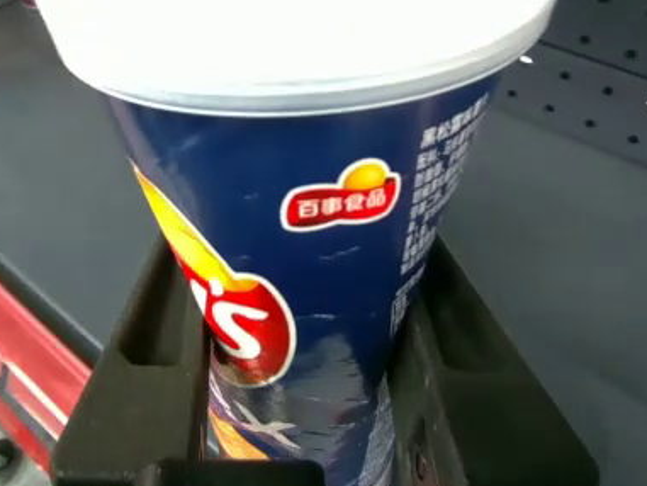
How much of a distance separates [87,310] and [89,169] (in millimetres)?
105

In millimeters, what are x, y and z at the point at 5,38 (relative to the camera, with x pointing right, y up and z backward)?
(-253, 164, -412)

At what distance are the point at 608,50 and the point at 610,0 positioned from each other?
27mm

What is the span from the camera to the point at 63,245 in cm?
28.9

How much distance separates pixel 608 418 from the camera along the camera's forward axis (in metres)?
0.263

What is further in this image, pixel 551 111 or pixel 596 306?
pixel 551 111

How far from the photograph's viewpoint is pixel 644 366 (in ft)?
0.928

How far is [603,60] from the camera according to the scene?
0.343 m

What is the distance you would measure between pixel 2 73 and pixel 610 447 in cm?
43.0

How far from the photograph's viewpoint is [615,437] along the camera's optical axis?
25.8cm

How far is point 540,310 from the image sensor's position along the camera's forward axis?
0.296 metres

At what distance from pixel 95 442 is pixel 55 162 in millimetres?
304

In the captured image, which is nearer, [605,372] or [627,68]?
[605,372]

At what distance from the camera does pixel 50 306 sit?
0.877 ft

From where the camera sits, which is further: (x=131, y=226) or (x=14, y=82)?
(x=14, y=82)

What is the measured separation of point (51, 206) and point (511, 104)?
0.301 m

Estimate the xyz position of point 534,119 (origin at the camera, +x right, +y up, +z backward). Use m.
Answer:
(0.137, 0.081, -0.387)

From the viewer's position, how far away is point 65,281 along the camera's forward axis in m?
0.274

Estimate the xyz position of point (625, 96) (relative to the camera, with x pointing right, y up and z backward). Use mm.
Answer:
(173, 86, -348)

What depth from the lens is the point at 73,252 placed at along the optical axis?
0.287 metres

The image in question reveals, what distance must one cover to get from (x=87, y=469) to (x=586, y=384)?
25.5 cm
